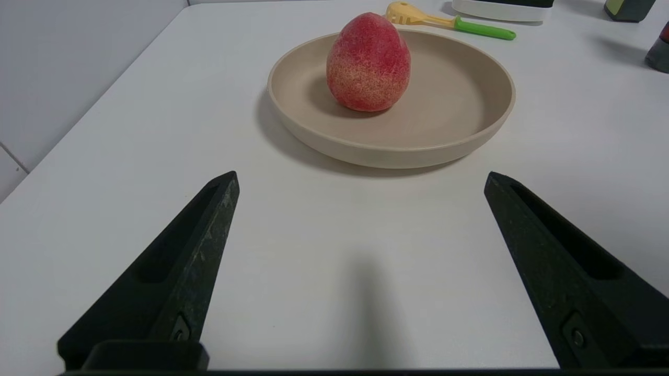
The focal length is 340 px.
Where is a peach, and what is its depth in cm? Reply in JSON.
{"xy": [368, 68], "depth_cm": 26.0}
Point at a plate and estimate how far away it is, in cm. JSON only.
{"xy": [449, 113], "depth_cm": 30.0}
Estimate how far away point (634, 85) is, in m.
0.34
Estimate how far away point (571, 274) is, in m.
0.08
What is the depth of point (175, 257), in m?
0.08
